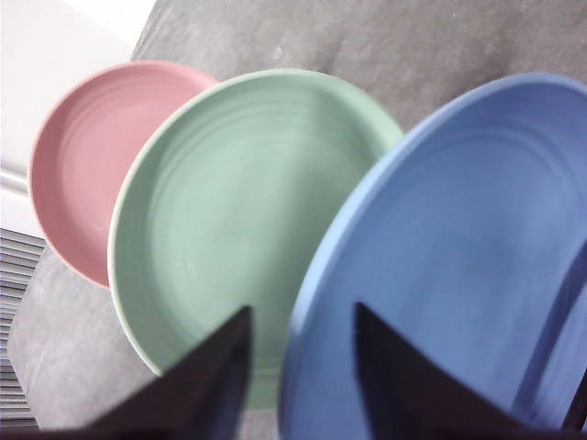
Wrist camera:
If I'm looking through this camera, how far away is the spot at 276,335? -> 26.0 centimetres.
Is the spot at 150,67 more than 20 centimetres from where the picture was taken? Write 1 for yes and 0 for no. -> 1
In terms of distance from the camera, by what margin does the spot at 567,322 exceed the spot at 520,212? -> 3.3 centimetres.
The spot at 36,150 or the spot at 537,236, farther from camera? -> The spot at 36,150.
Let me know the depth of the spot at 216,71. -> 57.2 centimetres.
Checking: how far is the spot at 567,322 from the spot at 276,335? -> 15.7 centimetres.
